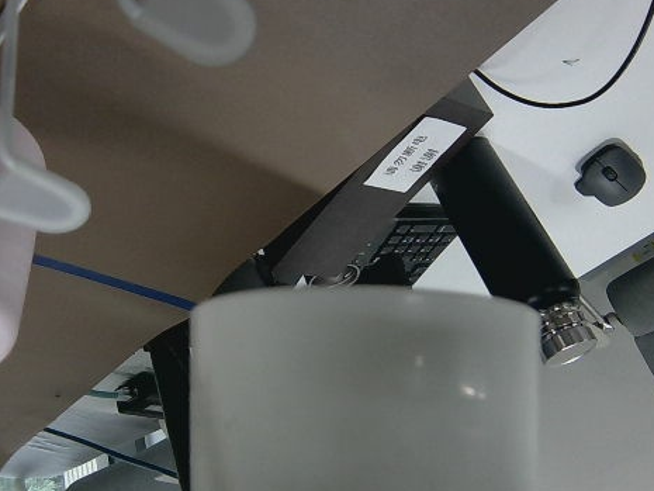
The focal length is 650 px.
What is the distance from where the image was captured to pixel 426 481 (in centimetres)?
11.1

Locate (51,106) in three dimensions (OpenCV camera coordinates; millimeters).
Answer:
(-144, -73, 333)

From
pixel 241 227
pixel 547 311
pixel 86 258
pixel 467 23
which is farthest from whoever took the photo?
pixel 547 311

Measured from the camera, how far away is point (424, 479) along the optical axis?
0.111 metres

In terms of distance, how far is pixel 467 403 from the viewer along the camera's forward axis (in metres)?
0.116

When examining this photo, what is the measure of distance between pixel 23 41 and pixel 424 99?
9.45 inches

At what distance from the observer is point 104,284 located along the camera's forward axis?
18.68 inches

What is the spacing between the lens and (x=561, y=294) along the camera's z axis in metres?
0.564

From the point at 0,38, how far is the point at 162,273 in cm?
23.3

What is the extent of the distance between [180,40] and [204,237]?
33.3cm

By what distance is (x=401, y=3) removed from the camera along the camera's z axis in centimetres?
35.6

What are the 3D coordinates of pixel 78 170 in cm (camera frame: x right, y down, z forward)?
(-14.6, -4.4, 37.5)

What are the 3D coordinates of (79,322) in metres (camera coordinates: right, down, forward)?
(-0.196, 0.061, 0.506)

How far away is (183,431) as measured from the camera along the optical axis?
628 mm

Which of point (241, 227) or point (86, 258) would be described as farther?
point (241, 227)

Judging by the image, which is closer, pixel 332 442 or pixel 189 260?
pixel 332 442

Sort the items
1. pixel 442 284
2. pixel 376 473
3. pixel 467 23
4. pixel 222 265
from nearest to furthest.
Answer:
pixel 376 473, pixel 467 23, pixel 222 265, pixel 442 284

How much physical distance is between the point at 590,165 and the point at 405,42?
0.455m

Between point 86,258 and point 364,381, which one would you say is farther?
point 86,258

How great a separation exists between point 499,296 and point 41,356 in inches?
15.59

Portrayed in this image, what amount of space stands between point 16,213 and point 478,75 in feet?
1.543

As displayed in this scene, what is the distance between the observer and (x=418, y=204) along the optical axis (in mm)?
710

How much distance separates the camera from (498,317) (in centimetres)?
12.3
